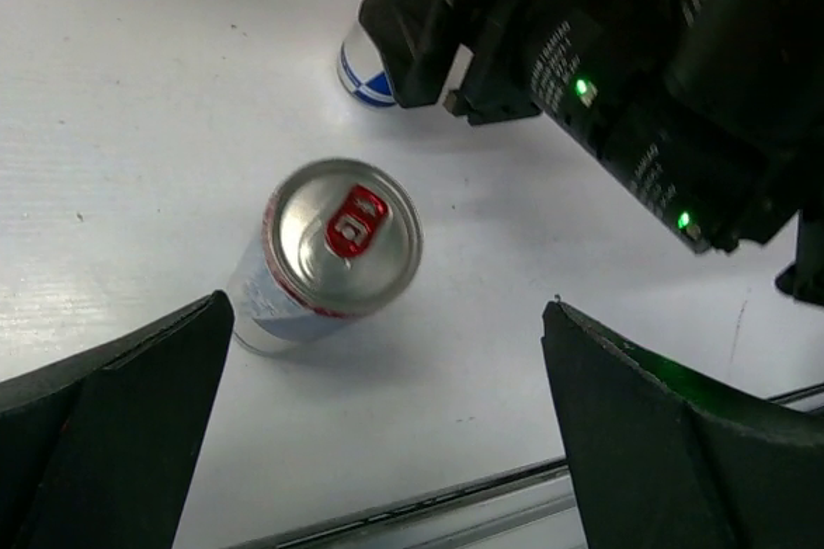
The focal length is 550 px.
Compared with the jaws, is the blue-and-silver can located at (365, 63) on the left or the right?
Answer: Left
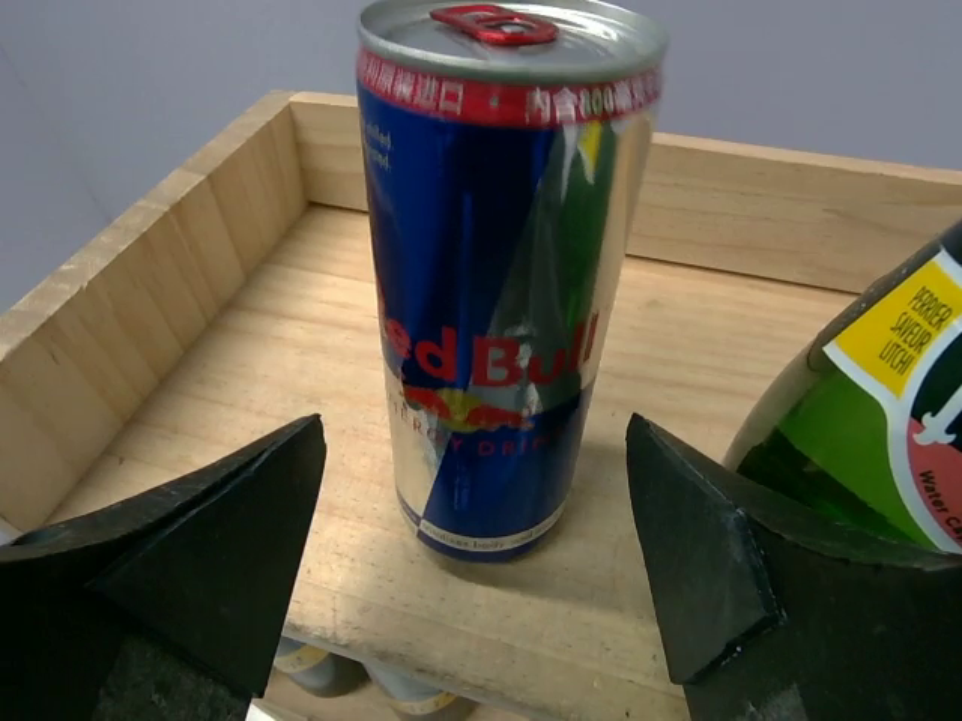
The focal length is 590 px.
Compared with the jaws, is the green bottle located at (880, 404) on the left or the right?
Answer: Right
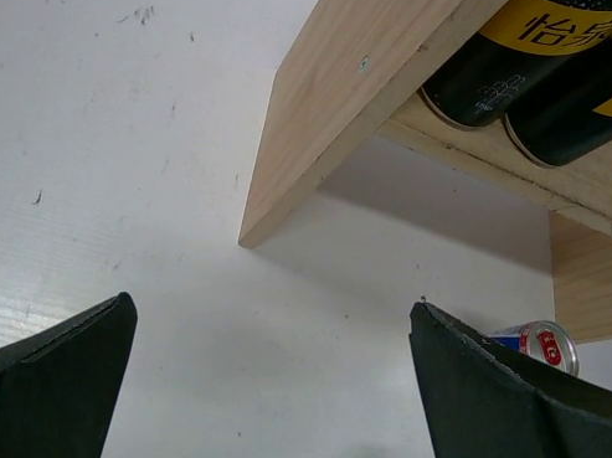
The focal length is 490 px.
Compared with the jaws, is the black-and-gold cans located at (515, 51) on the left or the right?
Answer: Right
